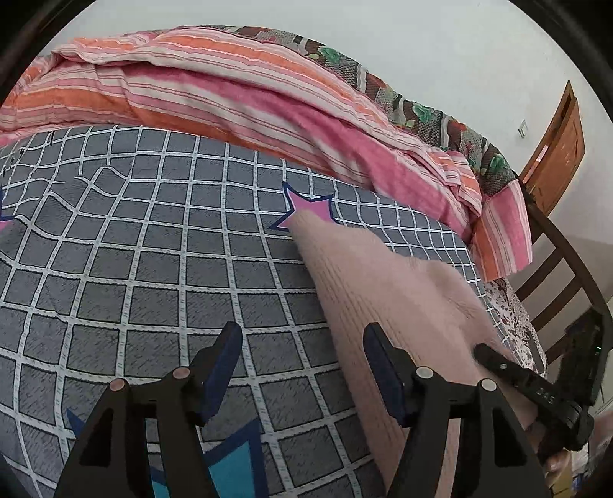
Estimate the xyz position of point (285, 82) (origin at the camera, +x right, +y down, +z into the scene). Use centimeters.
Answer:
(-2.6, -27.4, 27.2)

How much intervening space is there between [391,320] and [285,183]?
237 millimetres

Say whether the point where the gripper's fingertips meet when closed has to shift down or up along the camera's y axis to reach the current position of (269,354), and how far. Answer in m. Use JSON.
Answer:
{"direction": "down", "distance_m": 0.027}

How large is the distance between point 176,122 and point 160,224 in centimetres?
19.1

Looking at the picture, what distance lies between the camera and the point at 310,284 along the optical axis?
0.228 metres

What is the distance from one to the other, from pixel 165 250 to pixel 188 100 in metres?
0.242

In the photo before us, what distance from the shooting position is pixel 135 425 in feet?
0.166

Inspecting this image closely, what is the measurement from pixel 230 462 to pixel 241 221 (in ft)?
0.758

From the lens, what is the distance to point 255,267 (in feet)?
0.708

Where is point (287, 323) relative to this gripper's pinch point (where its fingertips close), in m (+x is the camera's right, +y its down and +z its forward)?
(-0.012, 0.011, 0.052)

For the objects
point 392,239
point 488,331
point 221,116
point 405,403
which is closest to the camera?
point 405,403

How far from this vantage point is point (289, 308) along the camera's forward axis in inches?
7.70

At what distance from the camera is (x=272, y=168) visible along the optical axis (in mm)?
309

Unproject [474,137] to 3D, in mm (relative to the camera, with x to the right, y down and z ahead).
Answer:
(468, -352, 442)

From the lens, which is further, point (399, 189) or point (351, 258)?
point (399, 189)

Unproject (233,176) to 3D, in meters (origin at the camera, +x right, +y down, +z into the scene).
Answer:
(-0.088, -0.114, 0.276)

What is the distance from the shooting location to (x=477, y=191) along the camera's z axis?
472 millimetres

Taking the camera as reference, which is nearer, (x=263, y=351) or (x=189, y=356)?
(x=189, y=356)

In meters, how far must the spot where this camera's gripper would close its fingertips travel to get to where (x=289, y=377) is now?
0.045

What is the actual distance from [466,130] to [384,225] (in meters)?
0.433

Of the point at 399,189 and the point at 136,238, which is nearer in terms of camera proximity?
the point at 136,238

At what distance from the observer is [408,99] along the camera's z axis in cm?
47.0

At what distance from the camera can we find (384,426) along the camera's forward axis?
0.358ft

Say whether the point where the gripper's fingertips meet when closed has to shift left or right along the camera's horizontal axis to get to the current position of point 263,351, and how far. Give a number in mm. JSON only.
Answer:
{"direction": "left", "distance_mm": 28}

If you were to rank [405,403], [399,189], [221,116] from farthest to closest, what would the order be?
[399,189], [221,116], [405,403]

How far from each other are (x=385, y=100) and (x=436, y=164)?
0.647 feet

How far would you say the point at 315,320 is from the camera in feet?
0.645
